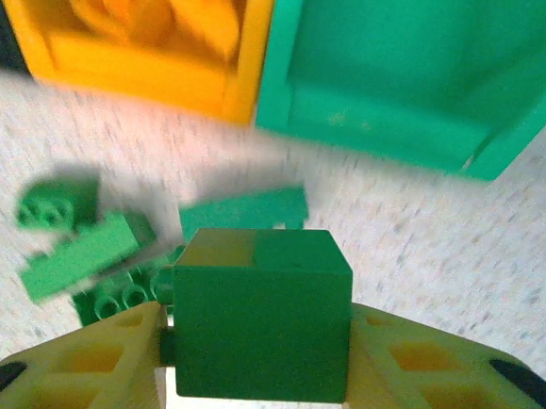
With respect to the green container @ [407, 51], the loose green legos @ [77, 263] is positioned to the left in the frame.
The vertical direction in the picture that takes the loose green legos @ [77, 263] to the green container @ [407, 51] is up.
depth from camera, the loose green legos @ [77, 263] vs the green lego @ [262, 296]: farther
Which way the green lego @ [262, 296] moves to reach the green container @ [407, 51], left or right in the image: right.
